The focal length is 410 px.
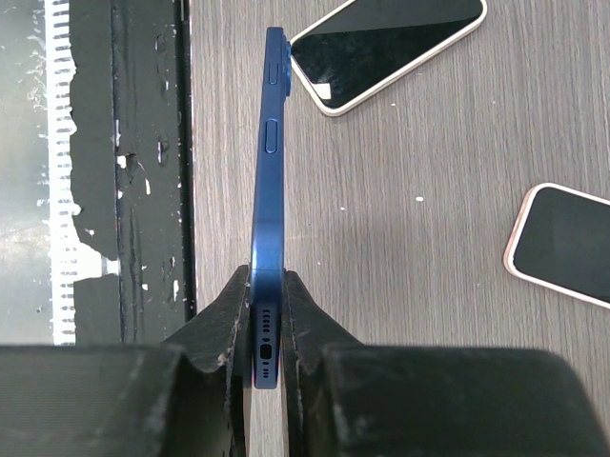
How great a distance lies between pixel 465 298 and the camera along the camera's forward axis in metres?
0.34

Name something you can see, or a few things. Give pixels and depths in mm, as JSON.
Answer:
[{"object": "blue phone", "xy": [268, 171], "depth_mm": 113}]

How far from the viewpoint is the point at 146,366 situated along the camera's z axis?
34 mm

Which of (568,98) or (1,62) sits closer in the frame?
(568,98)

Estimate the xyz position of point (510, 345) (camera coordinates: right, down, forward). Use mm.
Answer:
(161, 92, 335)

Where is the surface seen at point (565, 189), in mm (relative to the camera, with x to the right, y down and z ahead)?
(197, -29, 325)

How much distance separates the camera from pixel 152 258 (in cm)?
35.7

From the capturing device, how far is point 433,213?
34.1 centimetres

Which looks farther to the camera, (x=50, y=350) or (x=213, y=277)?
(x=213, y=277)

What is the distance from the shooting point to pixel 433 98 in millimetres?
344

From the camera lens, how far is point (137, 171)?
360 mm

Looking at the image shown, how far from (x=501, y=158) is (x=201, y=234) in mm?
255

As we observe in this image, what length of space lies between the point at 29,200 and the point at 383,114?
32.9cm

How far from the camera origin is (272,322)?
0.10 meters

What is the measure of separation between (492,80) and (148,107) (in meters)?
0.29

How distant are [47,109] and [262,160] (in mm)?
350

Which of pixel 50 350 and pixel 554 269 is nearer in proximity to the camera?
pixel 50 350

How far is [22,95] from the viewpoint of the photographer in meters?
0.37
